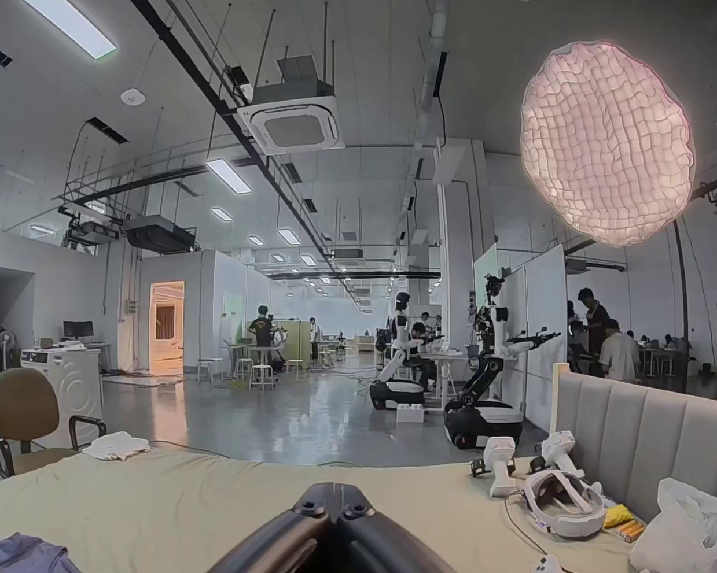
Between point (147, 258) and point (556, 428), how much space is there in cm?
885.7

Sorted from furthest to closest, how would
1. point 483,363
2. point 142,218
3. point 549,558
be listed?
point 142,218
point 483,363
point 549,558

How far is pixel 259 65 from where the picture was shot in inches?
168.96

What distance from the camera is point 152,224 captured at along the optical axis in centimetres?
592.1

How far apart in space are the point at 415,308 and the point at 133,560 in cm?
793.4

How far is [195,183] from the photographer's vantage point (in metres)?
7.531

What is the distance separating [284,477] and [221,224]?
8198 mm

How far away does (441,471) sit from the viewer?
1.052 m

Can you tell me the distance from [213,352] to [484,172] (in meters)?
7.140

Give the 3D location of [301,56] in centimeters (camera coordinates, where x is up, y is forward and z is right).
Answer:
(359.9, 430.1, -79.6)

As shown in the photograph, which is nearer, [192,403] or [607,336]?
[607,336]

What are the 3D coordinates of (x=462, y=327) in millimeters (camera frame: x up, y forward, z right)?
(-735, 6027, 1972)

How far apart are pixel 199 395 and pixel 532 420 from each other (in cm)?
493.2

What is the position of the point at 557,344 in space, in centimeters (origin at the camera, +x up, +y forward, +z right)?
(-45.1, 260.0, 180.3)

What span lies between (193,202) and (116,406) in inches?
233.49

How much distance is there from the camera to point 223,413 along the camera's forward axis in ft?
12.543

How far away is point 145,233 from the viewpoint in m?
6.104

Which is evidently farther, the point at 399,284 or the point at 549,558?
the point at 399,284

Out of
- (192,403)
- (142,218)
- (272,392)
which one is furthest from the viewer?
(142,218)

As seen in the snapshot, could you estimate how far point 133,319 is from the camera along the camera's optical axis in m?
6.862

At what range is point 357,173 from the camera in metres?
7.944

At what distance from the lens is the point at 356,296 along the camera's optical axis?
26.301ft
